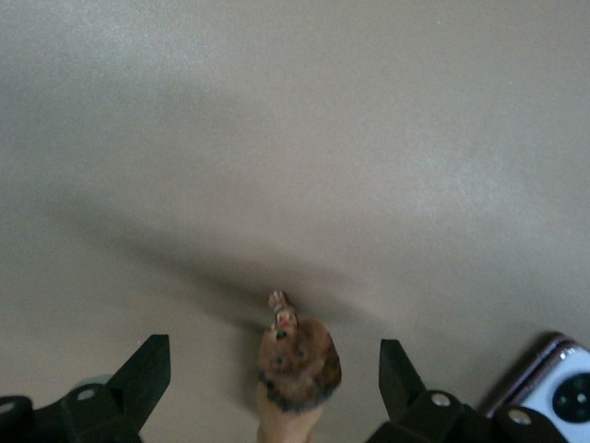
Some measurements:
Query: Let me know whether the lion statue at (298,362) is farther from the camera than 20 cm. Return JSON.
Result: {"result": false}
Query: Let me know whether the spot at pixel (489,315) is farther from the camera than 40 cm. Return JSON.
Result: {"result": false}
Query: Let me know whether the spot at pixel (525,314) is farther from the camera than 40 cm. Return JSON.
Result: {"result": false}
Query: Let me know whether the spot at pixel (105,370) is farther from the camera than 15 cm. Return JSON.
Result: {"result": true}
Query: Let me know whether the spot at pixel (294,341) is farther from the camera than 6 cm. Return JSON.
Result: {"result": true}
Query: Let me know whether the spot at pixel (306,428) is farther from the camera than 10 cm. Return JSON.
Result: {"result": true}
